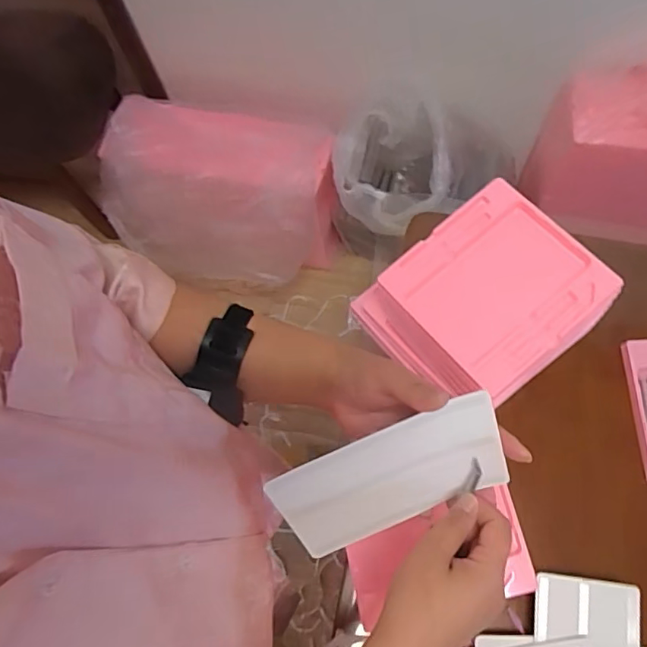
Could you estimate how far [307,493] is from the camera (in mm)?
388

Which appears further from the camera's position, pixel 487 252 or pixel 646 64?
pixel 646 64

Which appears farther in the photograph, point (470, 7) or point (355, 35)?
point (355, 35)

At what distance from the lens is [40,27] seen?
1.639m

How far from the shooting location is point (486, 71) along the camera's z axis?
1.161m

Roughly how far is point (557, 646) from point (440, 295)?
0.406m

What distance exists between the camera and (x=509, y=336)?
0.558 metres

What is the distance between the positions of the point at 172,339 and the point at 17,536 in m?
0.213

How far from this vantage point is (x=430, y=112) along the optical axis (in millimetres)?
1332

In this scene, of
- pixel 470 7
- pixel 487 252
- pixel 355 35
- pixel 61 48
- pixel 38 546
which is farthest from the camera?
pixel 61 48

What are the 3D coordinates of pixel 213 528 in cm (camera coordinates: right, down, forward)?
(-7.2, 13.6, 35.3)

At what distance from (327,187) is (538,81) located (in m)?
0.573

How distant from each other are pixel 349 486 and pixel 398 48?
1054mm

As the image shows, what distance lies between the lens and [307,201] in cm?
126.9

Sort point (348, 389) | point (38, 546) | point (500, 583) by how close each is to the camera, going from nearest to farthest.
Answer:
point (38, 546) → point (500, 583) → point (348, 389)

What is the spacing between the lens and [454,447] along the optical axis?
393 millimetres

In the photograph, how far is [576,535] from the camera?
62.8 cm

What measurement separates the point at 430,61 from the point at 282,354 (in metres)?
0.982

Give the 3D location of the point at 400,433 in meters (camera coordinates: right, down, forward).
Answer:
(0.057, 0.080, 0.377)

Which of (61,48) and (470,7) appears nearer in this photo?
(470,7)

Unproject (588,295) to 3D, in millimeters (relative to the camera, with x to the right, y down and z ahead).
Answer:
(278, -28, 539)

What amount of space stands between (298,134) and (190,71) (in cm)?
35.3

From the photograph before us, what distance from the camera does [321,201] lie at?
151.8cm
